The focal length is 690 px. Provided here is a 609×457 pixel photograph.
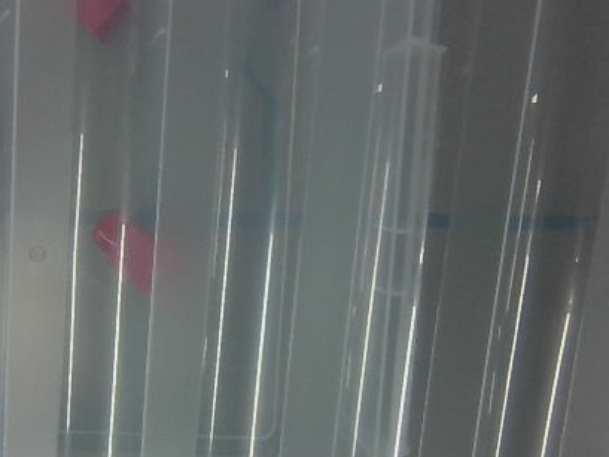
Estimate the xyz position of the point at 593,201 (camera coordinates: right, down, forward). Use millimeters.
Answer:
(197, -18, 485)

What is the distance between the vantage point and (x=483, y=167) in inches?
18.79

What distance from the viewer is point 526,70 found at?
1.552 feet

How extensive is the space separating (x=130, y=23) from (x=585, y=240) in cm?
33.5

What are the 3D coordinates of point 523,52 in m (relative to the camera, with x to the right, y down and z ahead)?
(0.144, -0.116, 0.472)

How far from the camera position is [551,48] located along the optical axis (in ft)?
1.550

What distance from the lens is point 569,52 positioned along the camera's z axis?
0.474 metres

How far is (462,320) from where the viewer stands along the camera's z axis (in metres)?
0.487

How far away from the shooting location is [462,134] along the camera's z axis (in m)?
0.474

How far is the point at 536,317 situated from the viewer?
490 mm

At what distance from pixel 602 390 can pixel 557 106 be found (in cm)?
20.3

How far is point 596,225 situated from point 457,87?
13.6 cm

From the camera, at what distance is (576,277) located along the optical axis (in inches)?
19.26

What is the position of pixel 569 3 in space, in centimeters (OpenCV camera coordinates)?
(17.3, -14.7, 47.1)

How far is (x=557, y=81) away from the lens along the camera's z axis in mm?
475
